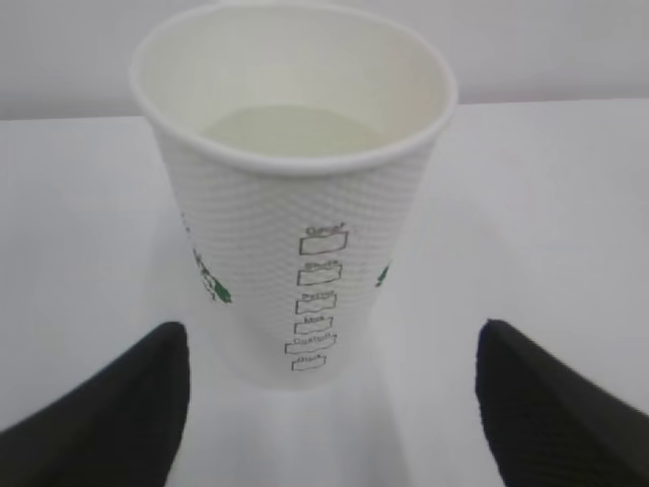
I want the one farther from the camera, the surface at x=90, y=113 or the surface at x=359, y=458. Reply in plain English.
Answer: As for the surface at x=90, y=113 and the surface at x=359, y=458, the farther away is the surface at x=90, y=113.
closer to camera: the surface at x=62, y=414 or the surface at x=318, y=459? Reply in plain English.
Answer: Of the surface at x=62, y=414 and the surface at x=318, y=459, the camera is closer to the surface at x=62, y=414.
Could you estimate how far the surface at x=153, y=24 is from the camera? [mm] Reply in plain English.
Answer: From where the picture was taken, the surface at x=153, y=24 is about 304 mm away.
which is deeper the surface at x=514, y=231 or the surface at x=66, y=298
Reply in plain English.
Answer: Checking the surface at x=514, y=231 against the surface at x=66, y=298, the farther from the camera turns out to be the surface at x=514, y=231.
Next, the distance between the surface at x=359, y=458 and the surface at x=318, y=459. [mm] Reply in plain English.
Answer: As the crow flies, the surface at x=359, y=458 to the surface at x=318, y=459 is 13 mm.
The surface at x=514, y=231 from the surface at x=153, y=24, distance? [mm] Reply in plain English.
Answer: The straight-line distance between the surface at x=514, y=231 and the surface at x=153, y=24 is 241 mm.
